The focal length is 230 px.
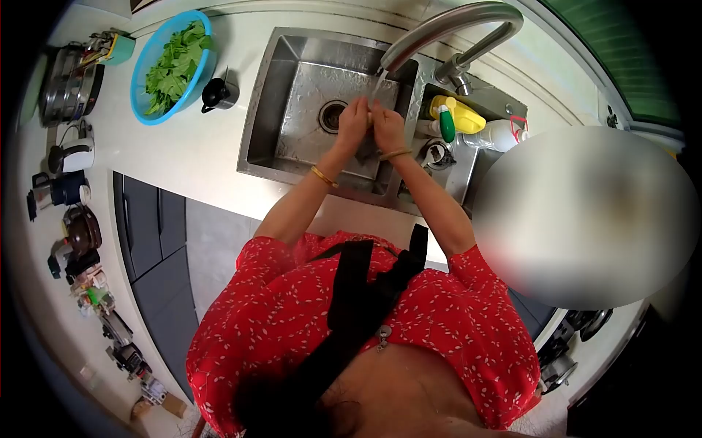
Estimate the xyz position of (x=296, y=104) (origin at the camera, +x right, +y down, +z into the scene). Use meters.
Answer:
(-0.175, -0.336, 0.678)

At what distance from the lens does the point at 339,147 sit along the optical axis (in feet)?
1.205

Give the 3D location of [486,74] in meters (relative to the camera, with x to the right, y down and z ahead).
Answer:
(0.380, -0.362, 0.457)

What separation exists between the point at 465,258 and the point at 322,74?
67.3cm

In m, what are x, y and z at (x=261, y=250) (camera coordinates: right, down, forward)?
(-0.119, 0.062, 0.287)

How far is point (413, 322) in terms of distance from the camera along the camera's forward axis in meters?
0.183

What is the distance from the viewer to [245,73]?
18.46 inches

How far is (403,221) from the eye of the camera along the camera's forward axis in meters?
0.553

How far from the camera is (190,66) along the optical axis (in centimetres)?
38.3

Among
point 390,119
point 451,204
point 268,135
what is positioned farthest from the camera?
point 268,135

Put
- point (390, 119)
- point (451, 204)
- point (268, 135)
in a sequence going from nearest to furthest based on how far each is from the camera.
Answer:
point (451, 204), point (390, 119), point (268, 135)

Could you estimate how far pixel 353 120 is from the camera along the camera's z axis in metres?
0.364

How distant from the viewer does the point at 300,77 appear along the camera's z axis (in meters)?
0.654

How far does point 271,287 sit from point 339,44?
2.444ft

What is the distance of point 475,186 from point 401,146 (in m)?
0.532

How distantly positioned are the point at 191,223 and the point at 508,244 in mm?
1913

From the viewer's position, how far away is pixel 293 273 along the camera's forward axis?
227mm

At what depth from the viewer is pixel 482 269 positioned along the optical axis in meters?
0.249

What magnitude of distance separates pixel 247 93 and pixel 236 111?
54mm

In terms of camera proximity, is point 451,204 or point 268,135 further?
point 268,135

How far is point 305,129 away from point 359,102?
0.374 m
